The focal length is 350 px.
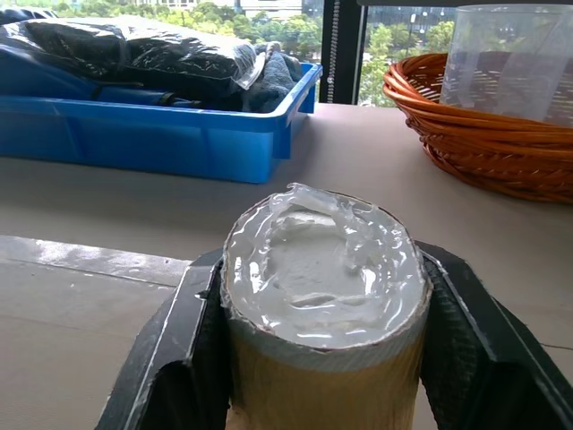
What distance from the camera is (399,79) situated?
30.9cm

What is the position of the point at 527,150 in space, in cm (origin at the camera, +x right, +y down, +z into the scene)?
(16.3, -4.3, 23.1)

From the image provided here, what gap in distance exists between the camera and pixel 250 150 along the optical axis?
0.266 m

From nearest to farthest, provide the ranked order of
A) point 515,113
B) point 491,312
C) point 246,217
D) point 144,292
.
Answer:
1. point 491,312
2. point 246,217
3. point 144,292
4. point 515,113

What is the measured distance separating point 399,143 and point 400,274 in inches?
11.77

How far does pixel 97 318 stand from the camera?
169 millimetres

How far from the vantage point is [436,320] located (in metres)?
0.071

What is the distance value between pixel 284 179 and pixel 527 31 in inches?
7.89

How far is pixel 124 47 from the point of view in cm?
28.7

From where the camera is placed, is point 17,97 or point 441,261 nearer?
point 441,261

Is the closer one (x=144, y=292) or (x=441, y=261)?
(x=441, y=261)

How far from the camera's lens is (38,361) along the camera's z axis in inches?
5.87

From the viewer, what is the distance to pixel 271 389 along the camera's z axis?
6.5 centimetres

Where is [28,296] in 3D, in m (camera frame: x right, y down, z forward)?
(-0.133, 0.043, 0.184)

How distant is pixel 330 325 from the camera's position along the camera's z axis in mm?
63

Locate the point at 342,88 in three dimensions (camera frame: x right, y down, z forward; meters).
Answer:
(0.129, -0.266, 0.741)

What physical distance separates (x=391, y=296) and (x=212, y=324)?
1.37 inches

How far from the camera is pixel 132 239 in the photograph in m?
0.226

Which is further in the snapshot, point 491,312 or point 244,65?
point 244,65

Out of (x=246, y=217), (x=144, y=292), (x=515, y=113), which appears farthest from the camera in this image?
(x=515, y=113)

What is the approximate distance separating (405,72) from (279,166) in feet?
0.527

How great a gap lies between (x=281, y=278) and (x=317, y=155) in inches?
10.57
